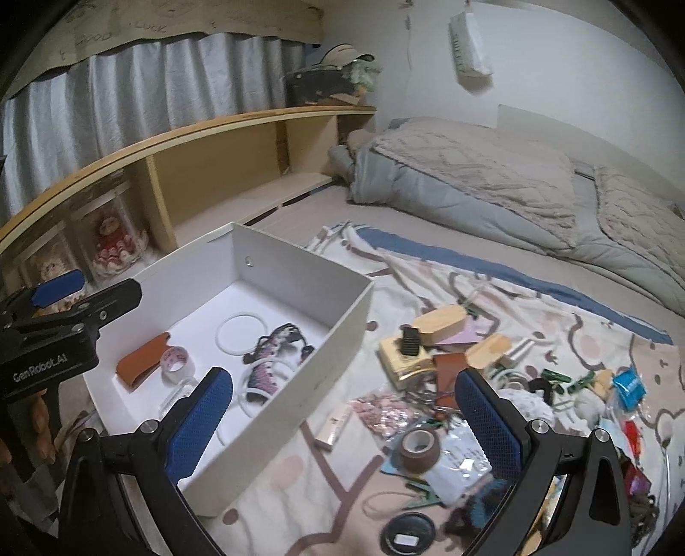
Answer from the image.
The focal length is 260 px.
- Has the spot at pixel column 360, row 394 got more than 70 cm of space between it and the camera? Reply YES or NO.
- NO
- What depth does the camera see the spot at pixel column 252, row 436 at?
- around 0.169 m
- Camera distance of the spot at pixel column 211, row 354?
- around 0.325 m
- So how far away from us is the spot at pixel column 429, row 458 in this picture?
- around 0.201 m
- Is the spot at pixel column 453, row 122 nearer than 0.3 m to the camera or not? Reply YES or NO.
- NO
